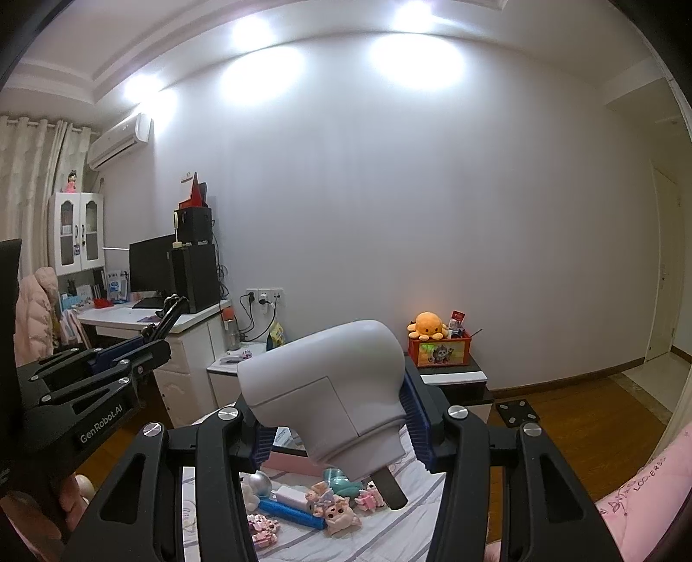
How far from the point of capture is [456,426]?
6.7cm

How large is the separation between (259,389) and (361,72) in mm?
1840

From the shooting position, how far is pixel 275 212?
147.0 centimetres

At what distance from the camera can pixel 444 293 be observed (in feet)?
4.773

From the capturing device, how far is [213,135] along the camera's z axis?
55.56 inches

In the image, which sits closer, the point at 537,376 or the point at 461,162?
the point at 461,162

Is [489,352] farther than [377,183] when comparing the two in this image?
Yes

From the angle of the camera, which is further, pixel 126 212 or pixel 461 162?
pixel 126 212

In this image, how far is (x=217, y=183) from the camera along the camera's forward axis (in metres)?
1.473

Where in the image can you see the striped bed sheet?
(389, 532)

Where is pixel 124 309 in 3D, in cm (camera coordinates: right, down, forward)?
(-153.2, 9.4, 143.3)

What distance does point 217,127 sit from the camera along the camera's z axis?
1396 millimetres

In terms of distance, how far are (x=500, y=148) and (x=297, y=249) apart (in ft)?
4.619

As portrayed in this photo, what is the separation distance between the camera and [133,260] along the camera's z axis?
1.479m

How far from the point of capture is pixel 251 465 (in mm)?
63

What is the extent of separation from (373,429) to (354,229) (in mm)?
1425

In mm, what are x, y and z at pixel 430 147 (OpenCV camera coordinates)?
(515, -852, 1294)

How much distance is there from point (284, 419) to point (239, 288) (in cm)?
164.0
